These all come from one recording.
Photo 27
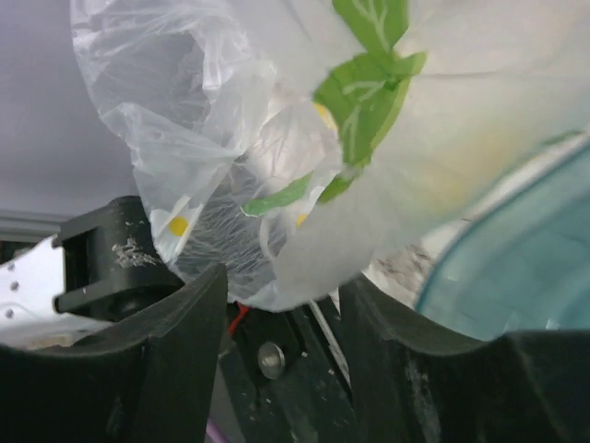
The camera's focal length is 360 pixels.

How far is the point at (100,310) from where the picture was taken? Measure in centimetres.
23.7 centimeters.
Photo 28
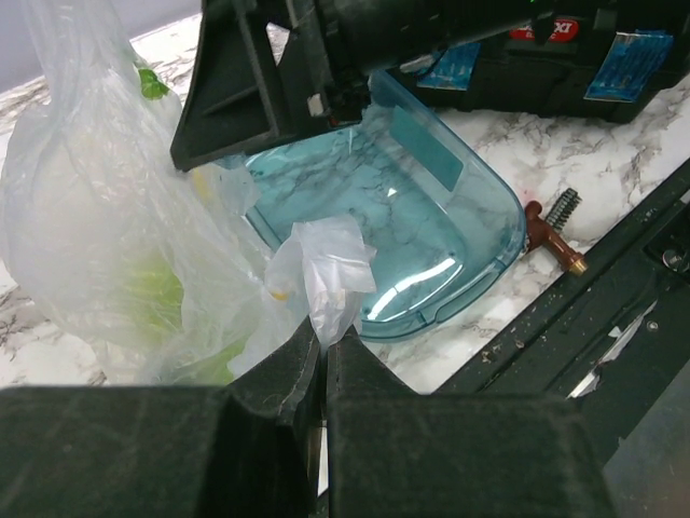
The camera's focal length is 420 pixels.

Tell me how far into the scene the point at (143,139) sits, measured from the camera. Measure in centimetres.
26.4 centimeters.
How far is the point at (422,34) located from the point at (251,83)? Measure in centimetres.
8.6 centimeters.
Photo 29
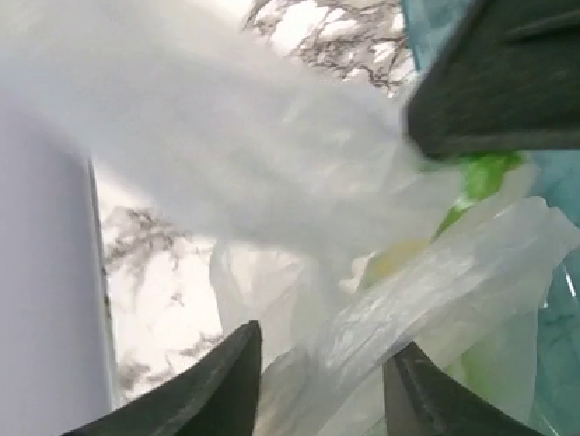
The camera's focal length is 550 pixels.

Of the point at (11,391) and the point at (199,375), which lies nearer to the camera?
The point at (199,375).
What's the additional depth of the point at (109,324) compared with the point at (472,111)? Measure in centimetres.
40.8 centimeters.
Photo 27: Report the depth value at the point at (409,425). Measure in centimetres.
6.1 centimeters.
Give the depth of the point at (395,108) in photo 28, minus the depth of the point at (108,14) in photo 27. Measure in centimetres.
36.3 centimeters.
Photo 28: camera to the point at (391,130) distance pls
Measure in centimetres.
55.8 centimeters.
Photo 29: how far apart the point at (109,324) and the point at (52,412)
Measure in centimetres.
9.2 centimeters.
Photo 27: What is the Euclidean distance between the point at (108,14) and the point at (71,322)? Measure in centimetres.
19.3 centimeters.
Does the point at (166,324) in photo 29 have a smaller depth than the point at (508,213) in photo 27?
Nope.
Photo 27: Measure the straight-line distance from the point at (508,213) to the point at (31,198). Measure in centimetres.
60.1 centimeters.
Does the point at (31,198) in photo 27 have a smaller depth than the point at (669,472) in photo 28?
Nope.
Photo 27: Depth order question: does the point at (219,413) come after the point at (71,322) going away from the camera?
Yep.
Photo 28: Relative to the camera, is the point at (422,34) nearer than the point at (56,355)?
Yep.
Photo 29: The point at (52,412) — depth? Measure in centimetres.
50.1 centimeters.
